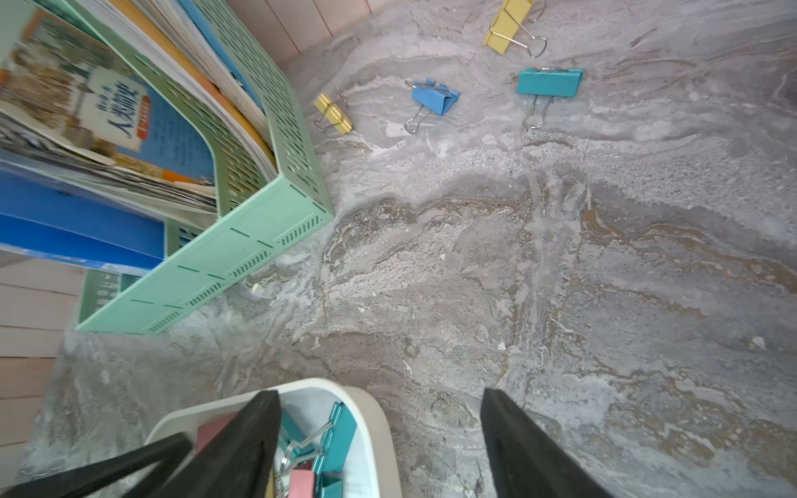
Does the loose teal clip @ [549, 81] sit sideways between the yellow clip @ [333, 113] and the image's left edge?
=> No
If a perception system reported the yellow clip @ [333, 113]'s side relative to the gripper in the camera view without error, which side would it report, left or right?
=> Left
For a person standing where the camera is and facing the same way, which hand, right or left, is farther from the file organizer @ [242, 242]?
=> Right
